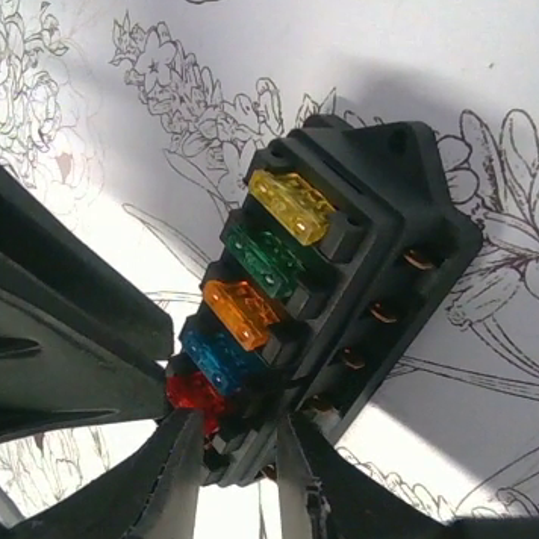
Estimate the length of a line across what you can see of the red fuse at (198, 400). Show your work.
True size ≈ 1.6 cm
Edge pixels: (174, 376), (218, 420)
Size in the image = √((218 - 174)² + (420 - 376)²) = 62 px
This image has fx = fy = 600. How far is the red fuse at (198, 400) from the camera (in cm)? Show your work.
Distance = focal length × true size / size in the image = 600 × 1.6 / 62 = 15.5 cm
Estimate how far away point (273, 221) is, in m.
0.130
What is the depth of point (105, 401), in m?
0.152
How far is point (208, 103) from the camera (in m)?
0.179
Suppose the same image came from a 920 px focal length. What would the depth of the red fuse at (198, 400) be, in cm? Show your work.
Distance = focal length × true size / size in the image = 920 × 1.6 / 62 = 23.7 cm
